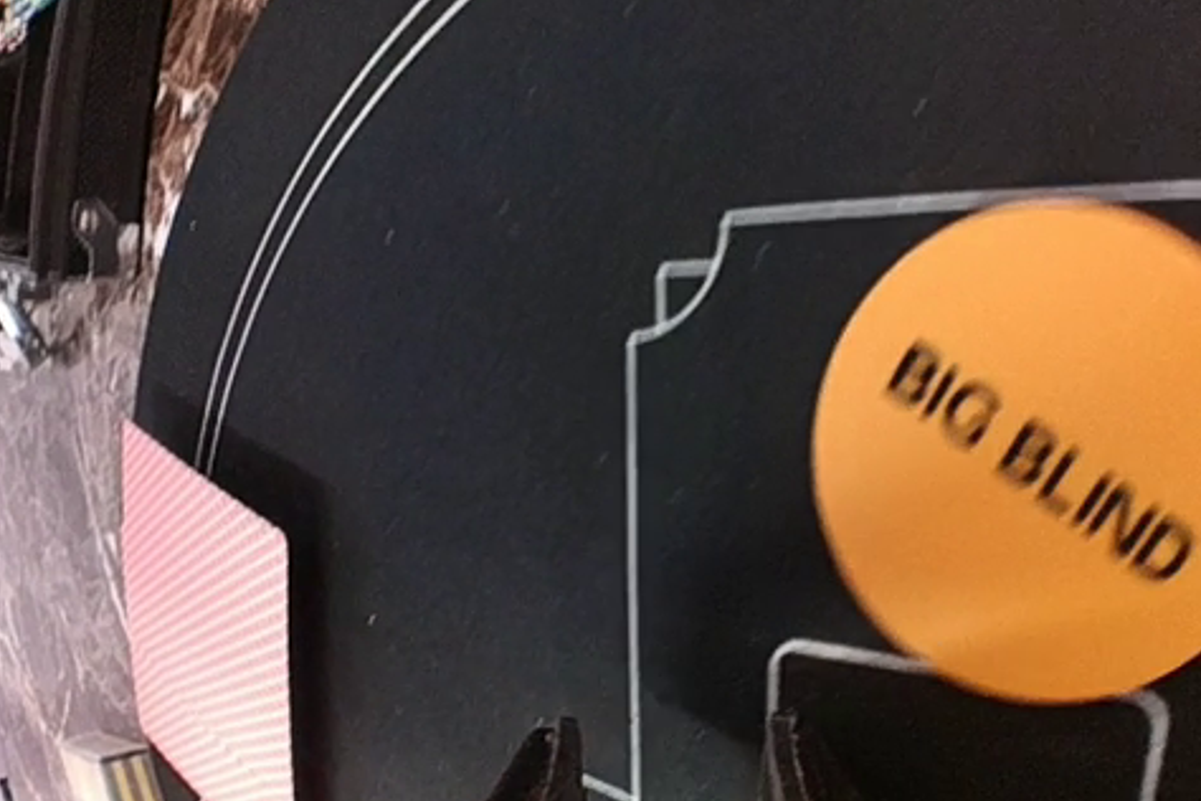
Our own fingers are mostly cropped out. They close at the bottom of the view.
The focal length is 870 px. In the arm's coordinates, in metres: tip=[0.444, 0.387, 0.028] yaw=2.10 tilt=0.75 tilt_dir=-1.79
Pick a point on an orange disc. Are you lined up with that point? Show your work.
Orange disc: at (1055, 449)
Spot straight below the gripper: (717, 736)
Offset right in the image ~ 0.040 m
Offset up in the image ~ 0.039 m
Image right, in the arm's axes = (cos(yaw), sin(yaw)) = (cos(2.10), sin(2.10)) = (-0.505, 0.863)
Image up, in the arm's axes = (-sin(yaw), cos(yaw)) = (-0.863, -0.505)
Move = offset right * image right + offset up * image up = 0.040 * (-0.505, 0.863) + 0.039 * (-0.863, -0.505) = (-0.054, 0.015) m
New position = tip + move = (0.444, 0.387) + (-0.054, 0.015) = (0.390, 0.402) m
Length of the move = sqrt((-0.054)**2 + 0.015**2) = 0.056 m
Lined up (within 0.02 m)? 0.056 >= 0.02, so no
